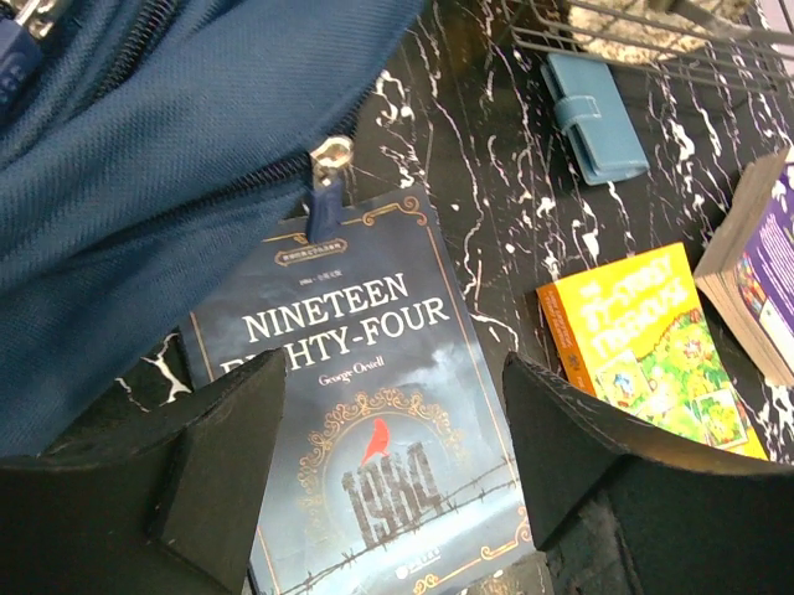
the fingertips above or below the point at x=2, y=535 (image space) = above
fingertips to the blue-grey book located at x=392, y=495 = 12.1 centimetres
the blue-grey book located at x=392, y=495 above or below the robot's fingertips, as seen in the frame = below
